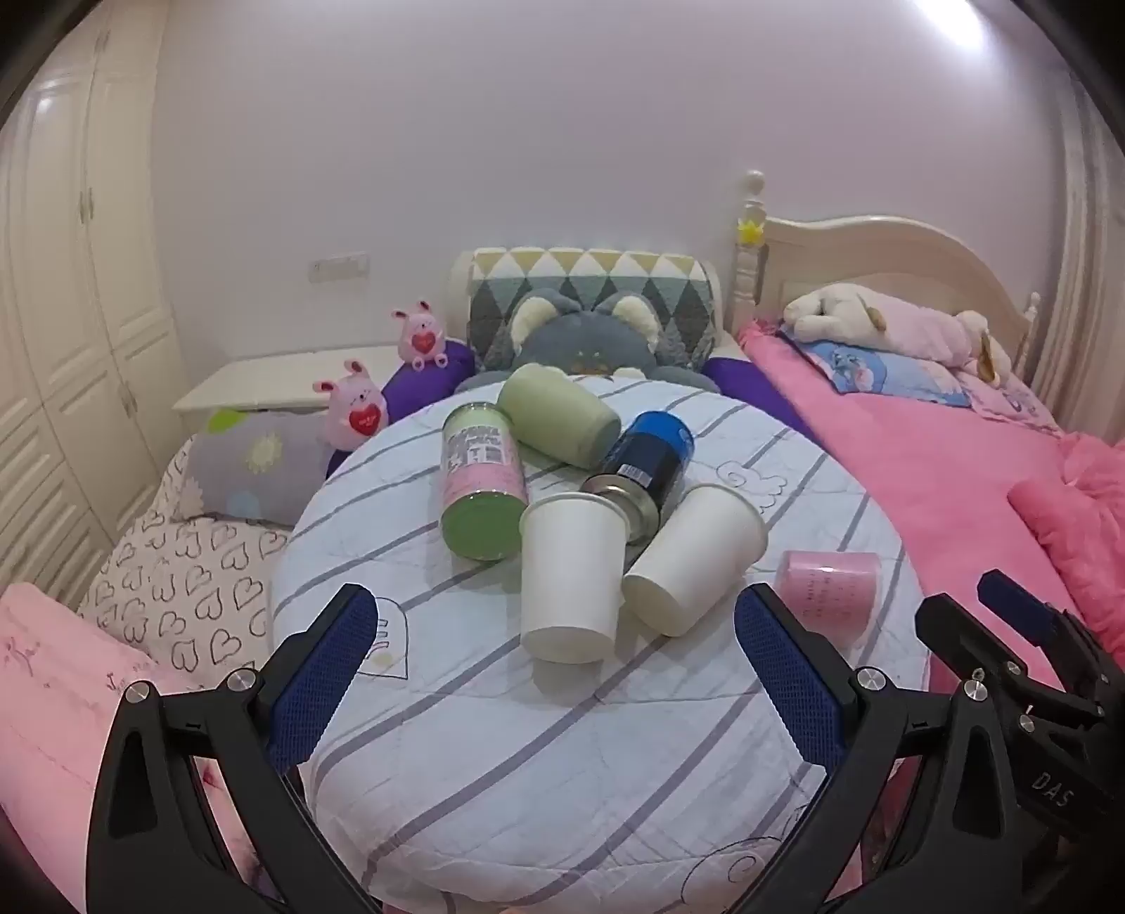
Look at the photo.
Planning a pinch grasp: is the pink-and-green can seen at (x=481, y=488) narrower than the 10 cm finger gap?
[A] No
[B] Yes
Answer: [B] Yes
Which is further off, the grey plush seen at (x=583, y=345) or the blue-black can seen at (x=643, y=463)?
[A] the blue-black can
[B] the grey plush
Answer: [B] the grey plush
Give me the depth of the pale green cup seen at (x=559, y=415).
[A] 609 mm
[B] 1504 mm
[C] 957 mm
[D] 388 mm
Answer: [D] 388 mm
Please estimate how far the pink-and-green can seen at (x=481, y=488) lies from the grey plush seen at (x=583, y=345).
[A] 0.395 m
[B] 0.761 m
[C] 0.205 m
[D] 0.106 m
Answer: [B] 0.761 m
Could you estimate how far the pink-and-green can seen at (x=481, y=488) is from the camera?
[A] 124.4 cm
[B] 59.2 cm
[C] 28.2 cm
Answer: [C] 28.2 cm
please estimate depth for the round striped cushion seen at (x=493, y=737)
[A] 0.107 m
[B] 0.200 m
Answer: [B] 0.200 m
